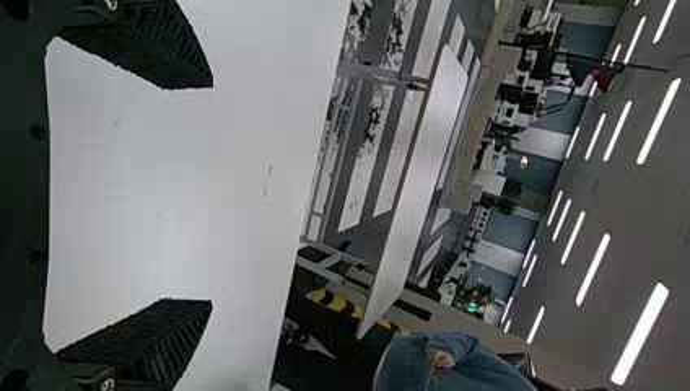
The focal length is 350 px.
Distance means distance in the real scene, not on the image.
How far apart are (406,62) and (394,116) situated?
17.93 inches

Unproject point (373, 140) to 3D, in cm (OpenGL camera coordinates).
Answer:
(22.9, 43.0, -286.8)

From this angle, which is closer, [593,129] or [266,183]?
[266,183]

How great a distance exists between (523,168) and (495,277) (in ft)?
10.916

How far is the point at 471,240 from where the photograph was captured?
425.71 inches

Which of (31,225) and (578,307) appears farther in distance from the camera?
(578,307)

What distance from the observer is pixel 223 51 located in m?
0.413

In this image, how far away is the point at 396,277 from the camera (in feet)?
5.632

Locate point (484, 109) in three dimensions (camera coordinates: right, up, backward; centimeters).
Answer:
(256.2, 155.0, -649.0)

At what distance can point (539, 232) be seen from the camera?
1001.3 centimetres

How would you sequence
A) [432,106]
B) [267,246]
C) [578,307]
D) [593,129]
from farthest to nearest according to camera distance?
[593,129], [578,307], [432,106], [267,246]

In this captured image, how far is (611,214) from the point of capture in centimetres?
554.8

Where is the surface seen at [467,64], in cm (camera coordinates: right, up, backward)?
(171.6, 181.5, -491.9)

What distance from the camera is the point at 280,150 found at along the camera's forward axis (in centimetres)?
57.4

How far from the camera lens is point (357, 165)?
2.727m

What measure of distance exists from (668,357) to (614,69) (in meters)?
4.164

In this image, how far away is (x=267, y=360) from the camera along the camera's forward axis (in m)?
0.768

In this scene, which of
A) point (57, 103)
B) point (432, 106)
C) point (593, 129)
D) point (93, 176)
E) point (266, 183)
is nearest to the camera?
point (57, 103)

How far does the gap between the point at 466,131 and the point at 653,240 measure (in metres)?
3.356

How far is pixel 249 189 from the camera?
1.760 feet

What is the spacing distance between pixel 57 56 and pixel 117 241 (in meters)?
0.187

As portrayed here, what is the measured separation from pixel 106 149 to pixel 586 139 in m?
10.751

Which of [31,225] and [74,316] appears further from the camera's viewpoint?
[74,316]
